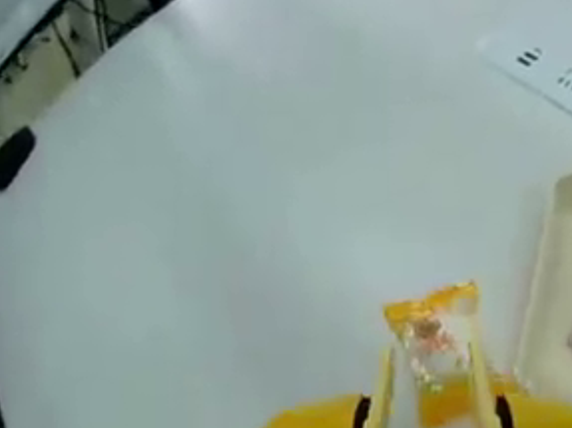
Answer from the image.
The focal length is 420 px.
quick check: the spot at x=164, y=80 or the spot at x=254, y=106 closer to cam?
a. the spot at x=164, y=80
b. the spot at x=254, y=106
b.
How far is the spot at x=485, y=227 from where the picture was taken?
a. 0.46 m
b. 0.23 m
b.
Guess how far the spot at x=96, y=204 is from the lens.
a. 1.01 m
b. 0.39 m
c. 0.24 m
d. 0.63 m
b.
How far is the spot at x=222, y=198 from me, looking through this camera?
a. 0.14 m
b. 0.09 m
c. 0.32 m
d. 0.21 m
c.
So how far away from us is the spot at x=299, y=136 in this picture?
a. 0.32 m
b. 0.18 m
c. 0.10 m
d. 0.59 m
a.
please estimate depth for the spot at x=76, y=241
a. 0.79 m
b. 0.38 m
b.
